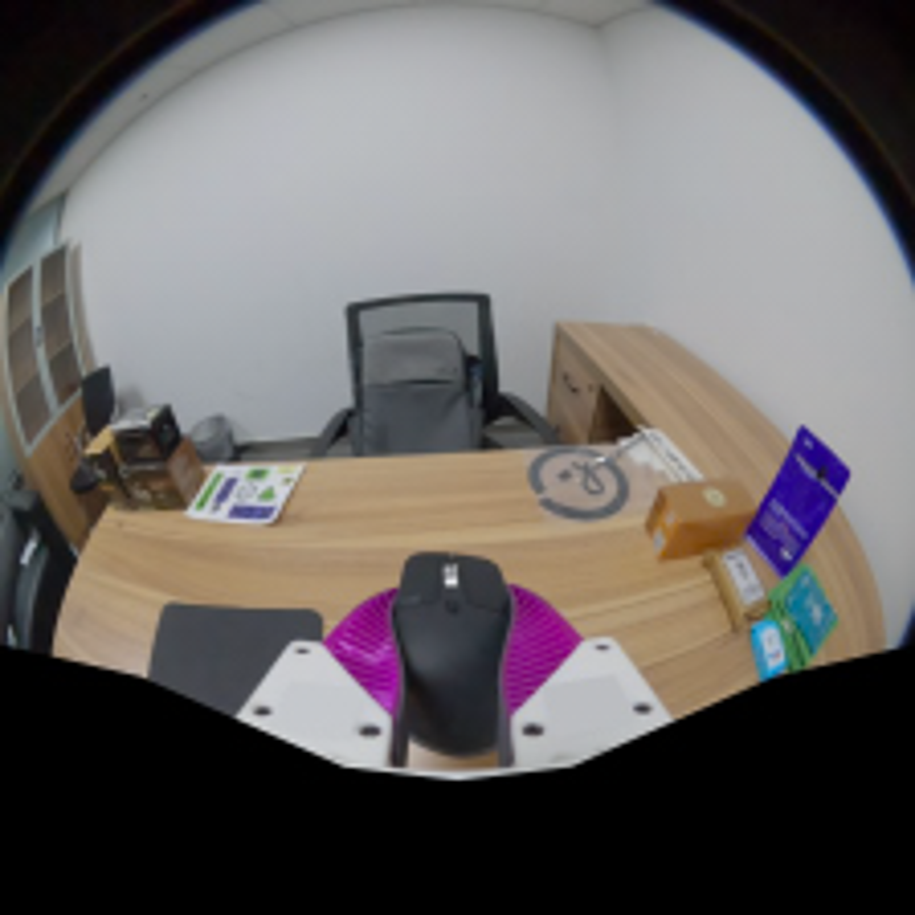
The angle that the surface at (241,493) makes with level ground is 1 deg.
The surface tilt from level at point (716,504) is 2 deg.
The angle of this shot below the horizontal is 38 deg.
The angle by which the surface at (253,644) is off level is 0 deg.
